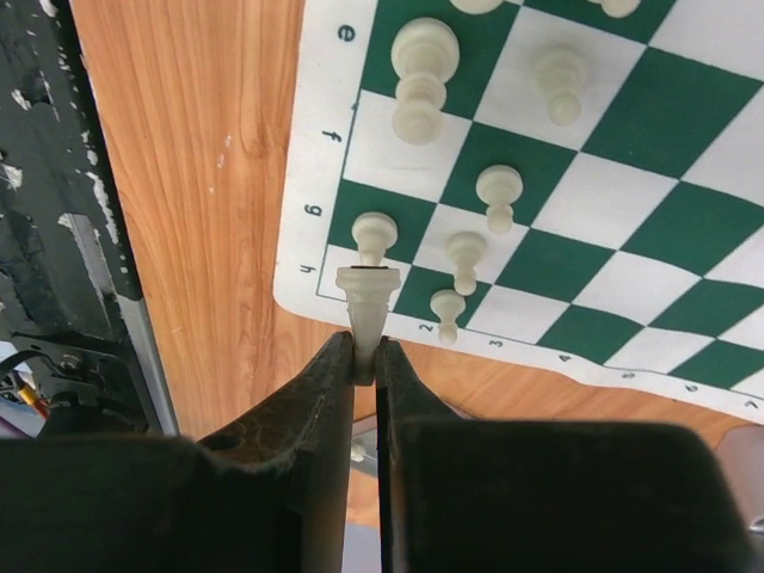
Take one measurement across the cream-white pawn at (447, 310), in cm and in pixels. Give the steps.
Real span ≈ 2.5 cm
Endpoints: (447, 289), (447, 344)
Span in pixels = 344 − 289 = 55 px
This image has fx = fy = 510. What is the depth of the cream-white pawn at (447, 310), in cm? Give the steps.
Distance from the camera = focal length × real span ÷ span in pixels = 510 × 2.5 ÷ 55 = 23.2 cm
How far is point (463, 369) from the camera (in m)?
0.288
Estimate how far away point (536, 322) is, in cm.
24.4
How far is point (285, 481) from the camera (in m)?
0.062
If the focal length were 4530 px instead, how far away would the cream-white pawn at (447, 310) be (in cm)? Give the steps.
Distance from the camera = focal length × real span ÷ span in pixels = 4530 × 2.5 ÷ 55 = 205.9 cm
